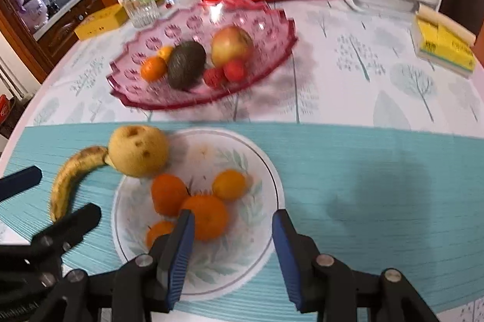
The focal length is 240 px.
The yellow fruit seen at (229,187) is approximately 0.032 metres in width.
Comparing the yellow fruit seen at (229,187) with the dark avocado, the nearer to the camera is the yellow fruit.
